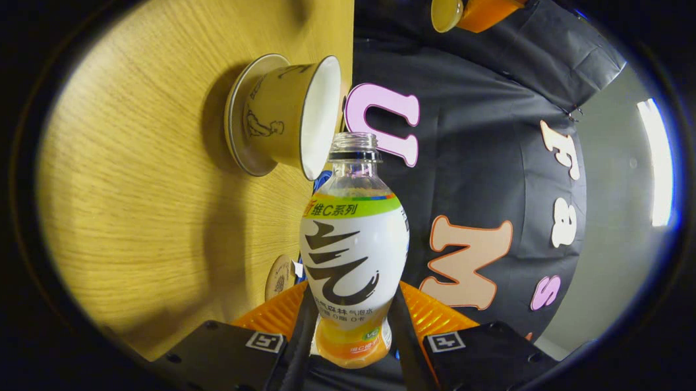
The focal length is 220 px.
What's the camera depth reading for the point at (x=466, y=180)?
25.8 in
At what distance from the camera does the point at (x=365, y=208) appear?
4.0 in
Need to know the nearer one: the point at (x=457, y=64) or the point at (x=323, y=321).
the point at (x=323, y=321)
